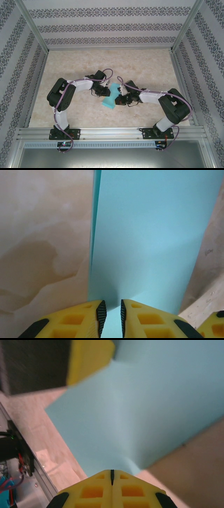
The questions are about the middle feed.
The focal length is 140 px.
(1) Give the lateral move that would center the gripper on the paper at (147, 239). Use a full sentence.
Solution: Laterally, the paper at (147, 239) lies away from the gripper tips by 0.025 meters right.
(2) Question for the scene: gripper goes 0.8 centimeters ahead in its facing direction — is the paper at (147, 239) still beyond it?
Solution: Yes
